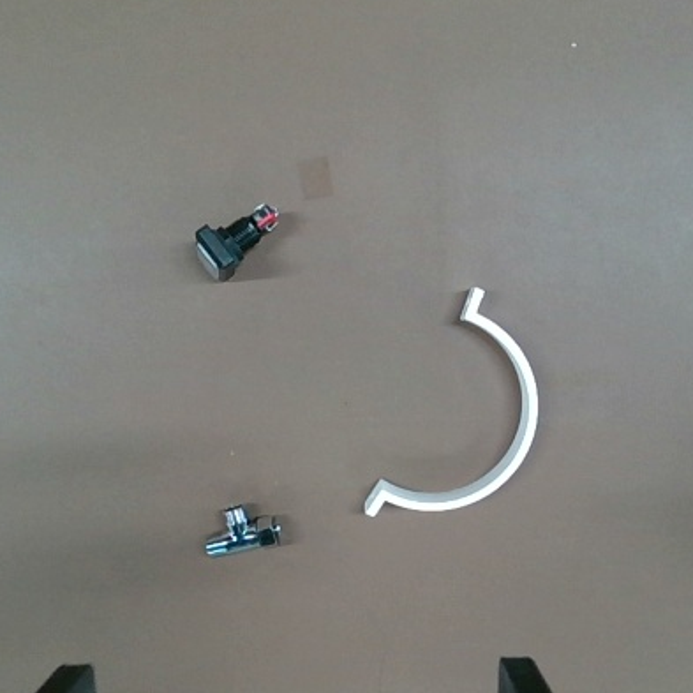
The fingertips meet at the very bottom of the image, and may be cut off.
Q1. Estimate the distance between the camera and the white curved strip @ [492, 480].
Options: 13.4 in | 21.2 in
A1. 21.2 in

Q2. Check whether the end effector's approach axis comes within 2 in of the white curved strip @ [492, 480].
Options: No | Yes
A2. No

